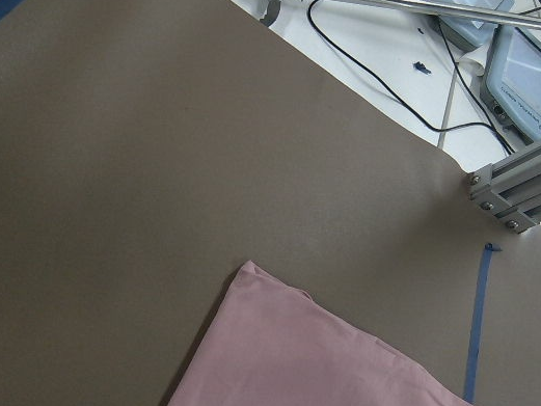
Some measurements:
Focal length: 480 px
Operator: Please tell me the depth of pixel (325, 116) as seen from the camera.
Robot: It's 0.39 m away.
Operator: Measure how far pixel (141, 192) and pixel (374, 383) are from each other.
Robot: roughly 0.19 m
Operator: Find the distance between pixel (330, 217) and the camera.
Robot: Close to 0.35 m.
Operator: I need to know if pixel (474, 50) is closer than 0.3 m to the camera. (Y/N)
Robot: N
Operator: How far away does pixel (374, 383) sit from the point where this was shot?
Robot: Approximately 0.32 m.
